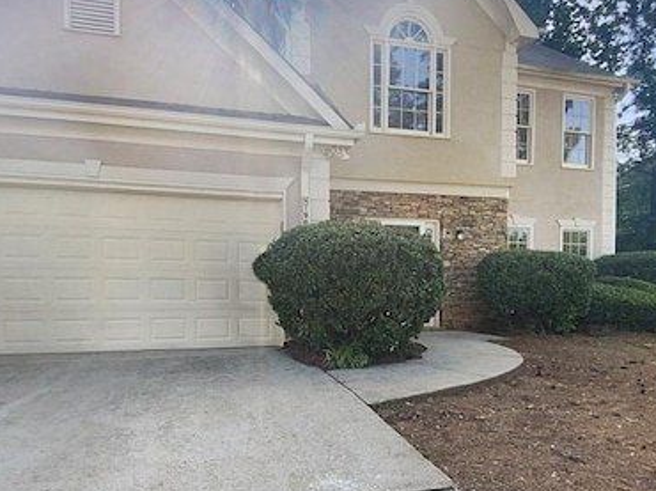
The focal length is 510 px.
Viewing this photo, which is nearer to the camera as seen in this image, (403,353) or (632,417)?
(632,417)

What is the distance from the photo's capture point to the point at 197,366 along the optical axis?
6037mm

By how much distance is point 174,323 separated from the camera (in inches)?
279

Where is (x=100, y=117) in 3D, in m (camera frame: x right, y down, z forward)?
(-3.00, -1.65, 6.59)

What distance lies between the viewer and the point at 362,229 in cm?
614

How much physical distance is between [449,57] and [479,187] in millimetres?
2628

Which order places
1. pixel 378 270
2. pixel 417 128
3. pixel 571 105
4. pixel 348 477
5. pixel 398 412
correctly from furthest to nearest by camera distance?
pixel 571 105 > pixel 417 128 > pixel 378 270 > pixel 398 412 > pixel 348 477

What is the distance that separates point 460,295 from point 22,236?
25.4 feet

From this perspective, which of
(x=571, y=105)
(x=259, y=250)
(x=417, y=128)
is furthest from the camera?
(x=571, y=105)

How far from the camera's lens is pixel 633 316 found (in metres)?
9.92

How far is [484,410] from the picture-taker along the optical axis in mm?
4578

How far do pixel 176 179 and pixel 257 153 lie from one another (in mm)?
1233

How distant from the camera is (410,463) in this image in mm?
3381

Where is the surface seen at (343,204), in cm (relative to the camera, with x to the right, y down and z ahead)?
(26, -74, 965)

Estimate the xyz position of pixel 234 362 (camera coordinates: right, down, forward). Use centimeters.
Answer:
(-119, 149, 626)

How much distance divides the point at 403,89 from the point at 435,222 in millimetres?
2683

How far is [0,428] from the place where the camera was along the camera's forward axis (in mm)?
3933

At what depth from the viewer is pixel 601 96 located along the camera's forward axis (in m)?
13.7

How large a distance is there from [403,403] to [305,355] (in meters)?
2.04

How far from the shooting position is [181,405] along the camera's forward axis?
4549 millimetres

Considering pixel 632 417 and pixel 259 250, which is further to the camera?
pixel 259 250

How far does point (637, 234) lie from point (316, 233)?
65.5 ft

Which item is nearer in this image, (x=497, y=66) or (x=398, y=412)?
(x=398, y=412)
